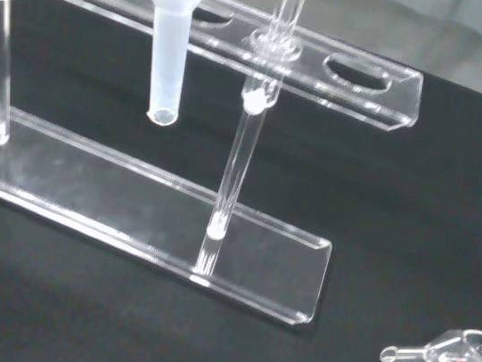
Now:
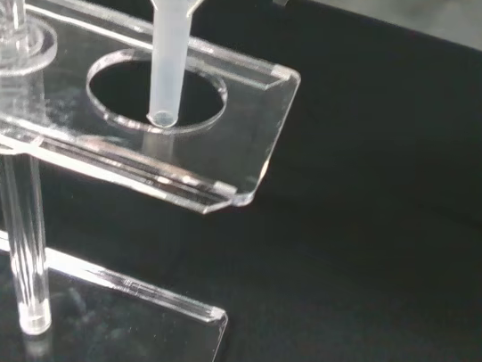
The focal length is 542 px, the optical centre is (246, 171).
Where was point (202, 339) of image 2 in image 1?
[314, 259]
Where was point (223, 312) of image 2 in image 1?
[328, 242]
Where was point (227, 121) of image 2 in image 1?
[393, 90]
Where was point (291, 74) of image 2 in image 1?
[417, 74]
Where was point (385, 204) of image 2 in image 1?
[429, 194]
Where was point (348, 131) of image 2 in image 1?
[398, 144]
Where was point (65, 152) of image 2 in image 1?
[322, 95]
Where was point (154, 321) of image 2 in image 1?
[284, 243]
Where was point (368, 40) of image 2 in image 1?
hidden
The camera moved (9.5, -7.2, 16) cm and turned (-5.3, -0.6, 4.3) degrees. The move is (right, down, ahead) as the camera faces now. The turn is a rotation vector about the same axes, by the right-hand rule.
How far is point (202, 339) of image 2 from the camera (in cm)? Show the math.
In image 1: (314, 259)
Lens distortion: small
Without the rotation = (314, 259) rotated by (5.3, 0.6, -4.3) degrees = (324, 203)
Disparity in y = 203 - 339 = -136 px
Pixels from centre = 203 - 171 = 32 px
Depth = (focal length * move down - pixels from centre * move ahead) / disparity = (542 * (-7.2) - 32 * 16) / (-136) = (-3902.4 - 512) / (-136) = -4414.4 / (-136) = 32.5 cm
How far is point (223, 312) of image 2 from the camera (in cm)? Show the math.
In image 1: (328, 242)
Lens distortion: small
Without the rotation = (328, 242) rotated by (5.3, 0.6, -4.3) degrees = (336, 185)
Disparity in y = 185 - 312 = -127 px
Pixels from centre = 185 - 171 = 14 px
Depth = (focal length * move down - pixels from centre * move ahead) / disparity = (542 * (-7.2) - 14 * 16) / (-127) = (-3902.4 - 224) / (-127) = -4126.4 / (-127) = 32.5 cm
